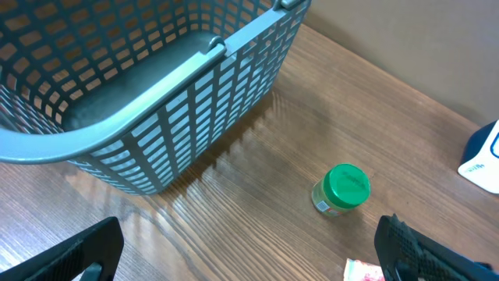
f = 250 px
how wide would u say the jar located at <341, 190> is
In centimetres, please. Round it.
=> 6 centimetres
